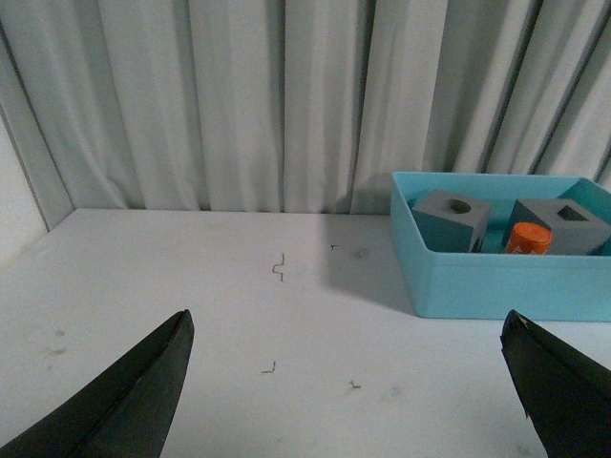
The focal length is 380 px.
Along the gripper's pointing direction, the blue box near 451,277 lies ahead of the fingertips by 27.1 centimetres.
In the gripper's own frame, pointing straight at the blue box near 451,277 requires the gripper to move down.
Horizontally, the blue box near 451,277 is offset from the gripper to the right.
